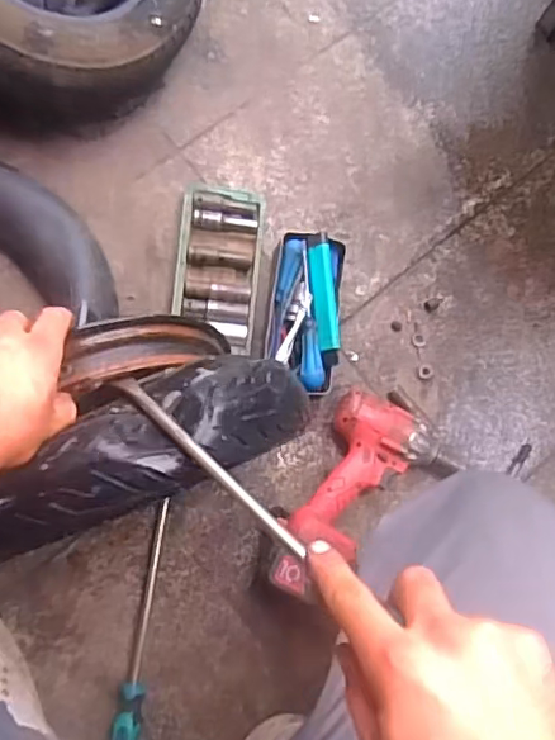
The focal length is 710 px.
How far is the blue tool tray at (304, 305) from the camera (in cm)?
85.9
